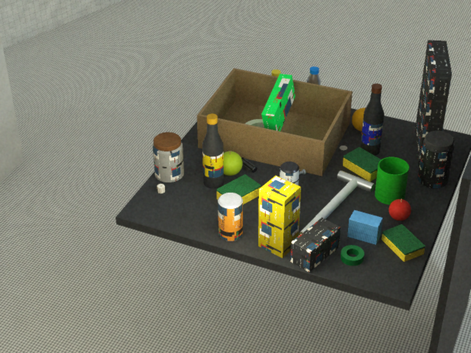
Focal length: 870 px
As seen in the photo, which lies farther from the camera: point (x=215, y=148) or point (x=0, y=13)?
Measured from the camera, the farther of point (x=215, y=148) and point (x=0, y=13) is point (x=0, y=13).
As seen in the photo, which lies farther from the camera: point (x=224, y=87) or the box near (x=278, y=215)?
Measured from the camera, the farther of point (x=224, y=87) and the box near (x=278, y=215) is point (x=224, y=87).
As seen in the photo, which lies farther from the camera: point (x=257, y=132) or point (x=210, y=92)?
Measured from the camera, the farther of point (x=257, y=132) and point (x=210, y=92) is point (x=210, y=92).
Compute the depth of point (x=361, y=158) in camera coordinates. Answer in m. No need to be exact.
In this image, the depth of point (x=361, y=158) is roughly 2.6 meters.
Checking: how far is the mug near (x=391, y=179) from my camera right now, in m? No need to be exact.
The depth of the mug near (x=391, y=179) is 2.4 meters.
